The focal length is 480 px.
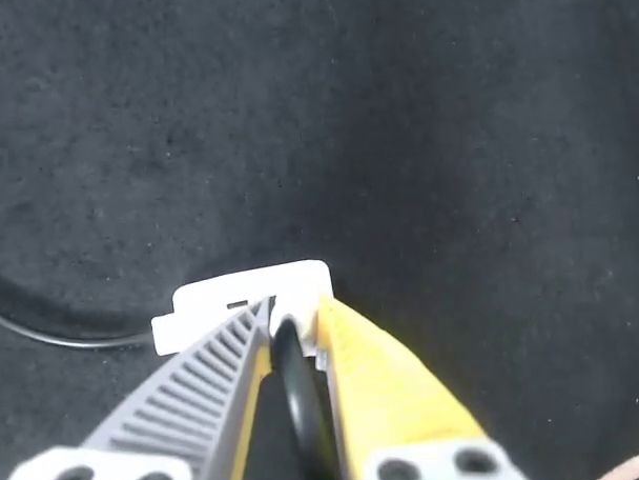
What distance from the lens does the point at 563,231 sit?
0.652ft

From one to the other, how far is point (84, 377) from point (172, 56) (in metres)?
0.111

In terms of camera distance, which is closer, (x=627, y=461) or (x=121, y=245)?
(x=121, y=245)

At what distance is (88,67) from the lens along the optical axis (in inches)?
6.21

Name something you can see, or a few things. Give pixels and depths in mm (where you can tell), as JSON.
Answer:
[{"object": "black cord", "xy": [300, 401]}, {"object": "white outlet socket", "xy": [247, 290], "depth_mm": 140}]

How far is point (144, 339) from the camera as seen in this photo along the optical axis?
158 millimetres

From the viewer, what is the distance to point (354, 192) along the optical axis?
178 mm

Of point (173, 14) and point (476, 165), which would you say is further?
point (476, 165)

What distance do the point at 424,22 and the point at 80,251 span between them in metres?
0.152

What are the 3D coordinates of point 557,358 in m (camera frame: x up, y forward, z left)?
(-0.047, 0.195, -0.095)

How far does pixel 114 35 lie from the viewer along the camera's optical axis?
0.160 meters

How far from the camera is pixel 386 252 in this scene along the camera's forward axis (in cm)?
18.0

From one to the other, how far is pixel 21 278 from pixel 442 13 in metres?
0.181

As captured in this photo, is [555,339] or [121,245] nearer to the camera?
[121,245]

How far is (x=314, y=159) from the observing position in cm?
17.5

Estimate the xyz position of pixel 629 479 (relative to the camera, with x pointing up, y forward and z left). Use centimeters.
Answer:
(-9.8, 19.7, -12.7)

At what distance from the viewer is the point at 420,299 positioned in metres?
0.182

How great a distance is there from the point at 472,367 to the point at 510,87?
0.113 metres
